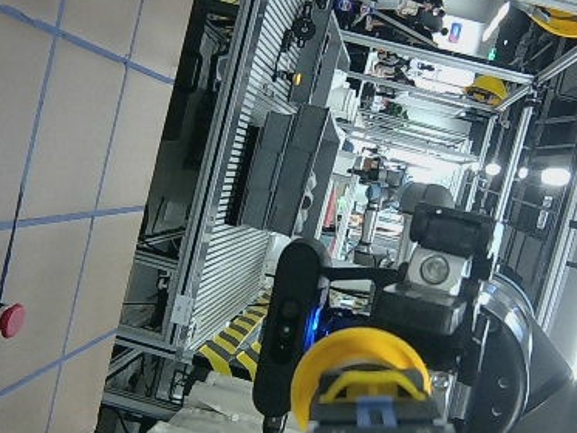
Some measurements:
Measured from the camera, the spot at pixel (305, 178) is 2.15 m away.
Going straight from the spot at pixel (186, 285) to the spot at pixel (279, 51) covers 0.80 m.
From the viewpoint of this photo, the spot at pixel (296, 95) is 2.57 m away.
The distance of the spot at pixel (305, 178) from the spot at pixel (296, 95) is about 0.52 m.
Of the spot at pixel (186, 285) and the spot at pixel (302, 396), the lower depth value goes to the spot at pixel (302, 396).
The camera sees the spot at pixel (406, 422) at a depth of 0.14 m.
